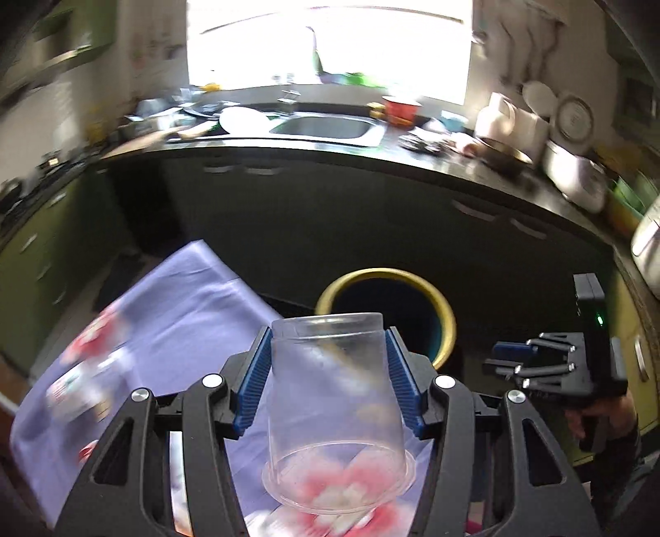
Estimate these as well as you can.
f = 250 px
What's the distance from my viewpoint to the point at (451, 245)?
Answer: 68.4cm.
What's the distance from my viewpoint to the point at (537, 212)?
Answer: 50.1cm.
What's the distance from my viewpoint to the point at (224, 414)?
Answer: 6.3cm.
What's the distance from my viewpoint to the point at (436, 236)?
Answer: 68.1cm.
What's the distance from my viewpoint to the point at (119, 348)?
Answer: 28.2cm.
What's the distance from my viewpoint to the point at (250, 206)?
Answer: 82.2cm.
